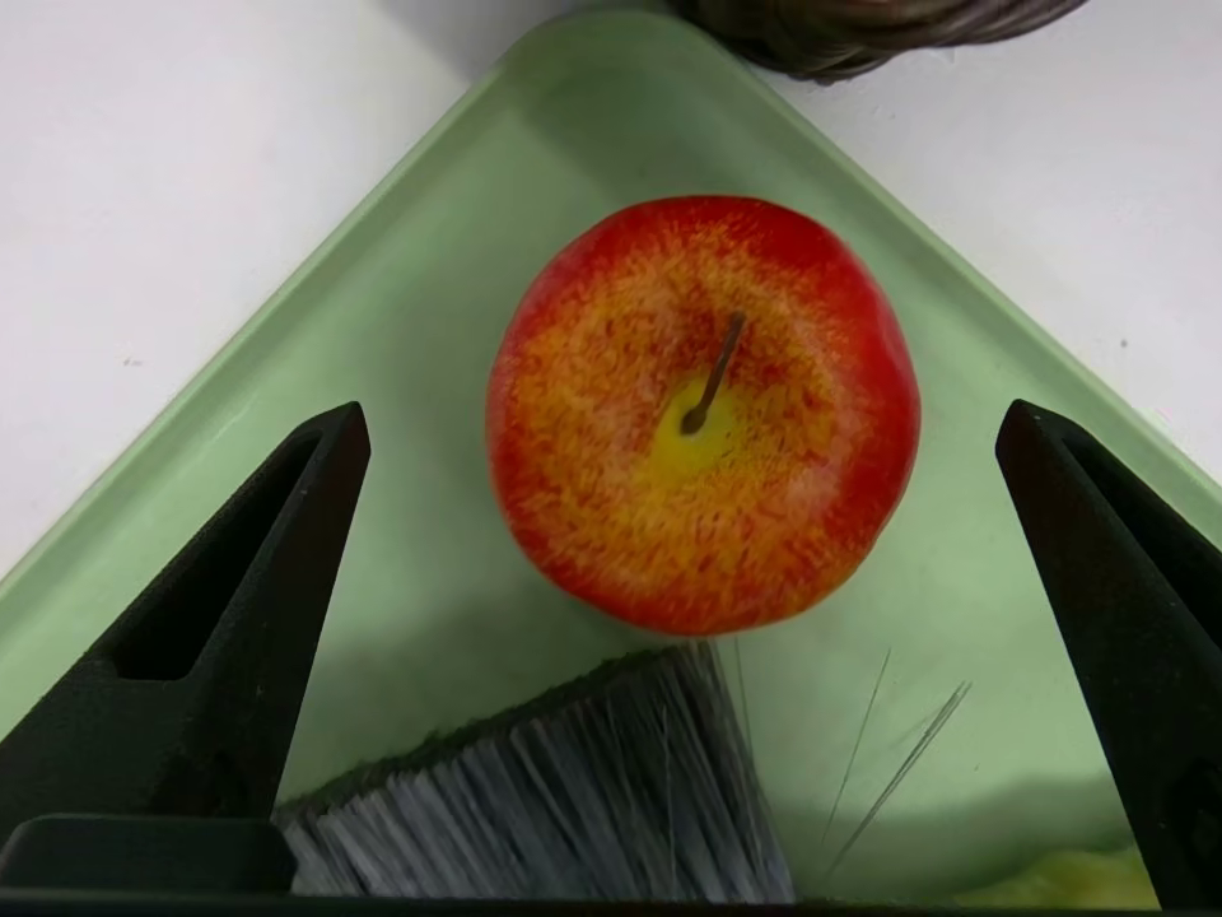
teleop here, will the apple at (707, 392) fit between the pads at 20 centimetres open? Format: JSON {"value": true}
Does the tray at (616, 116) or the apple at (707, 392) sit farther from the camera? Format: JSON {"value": "tray"}
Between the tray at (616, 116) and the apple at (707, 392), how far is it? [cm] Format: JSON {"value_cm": 10.4}
